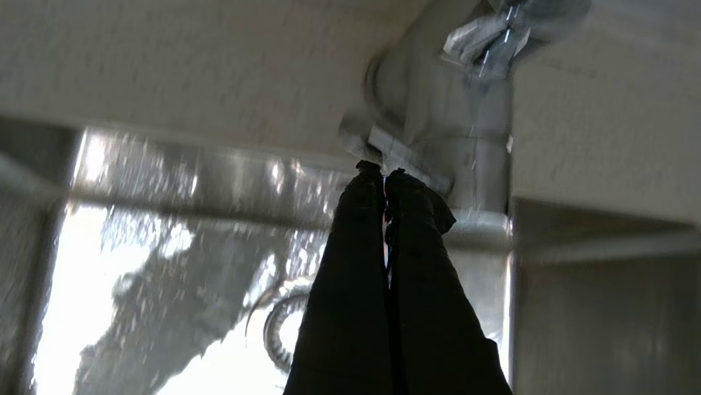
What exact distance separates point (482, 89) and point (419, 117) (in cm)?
2.5

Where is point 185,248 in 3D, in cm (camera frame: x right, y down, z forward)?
(-14.7, 4.5, 37.9)

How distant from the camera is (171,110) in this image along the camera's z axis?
202 millimetres

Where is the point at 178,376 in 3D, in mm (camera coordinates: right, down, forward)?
(-148, 153, 360)

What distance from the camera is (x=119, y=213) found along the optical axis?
0.374m

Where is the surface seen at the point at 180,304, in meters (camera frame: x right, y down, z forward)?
(-0.148, 0.093, 0.368)

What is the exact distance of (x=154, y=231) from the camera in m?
0.376

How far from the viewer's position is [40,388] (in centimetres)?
32.9

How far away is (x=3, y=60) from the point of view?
0.182 metres

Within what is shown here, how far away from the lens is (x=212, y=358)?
0.371 meters

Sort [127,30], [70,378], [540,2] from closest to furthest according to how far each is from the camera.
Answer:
[540,2] → [127,30] → [70,378]

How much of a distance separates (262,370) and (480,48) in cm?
33.4

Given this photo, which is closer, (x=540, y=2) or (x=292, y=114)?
(x=540, y=2)

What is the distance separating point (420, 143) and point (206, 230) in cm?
27.3

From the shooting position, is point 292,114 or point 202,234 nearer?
point 292,114

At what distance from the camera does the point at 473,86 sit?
0.166 metres

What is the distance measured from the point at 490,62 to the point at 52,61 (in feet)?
0.604

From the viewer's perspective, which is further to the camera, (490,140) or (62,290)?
(62,290)

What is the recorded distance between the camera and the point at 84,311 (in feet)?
1.132

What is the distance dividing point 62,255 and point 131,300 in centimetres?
6.8

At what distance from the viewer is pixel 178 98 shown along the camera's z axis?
8.03 inches

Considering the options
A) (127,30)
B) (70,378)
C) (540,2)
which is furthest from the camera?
(70,378)

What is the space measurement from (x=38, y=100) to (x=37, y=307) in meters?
0.233
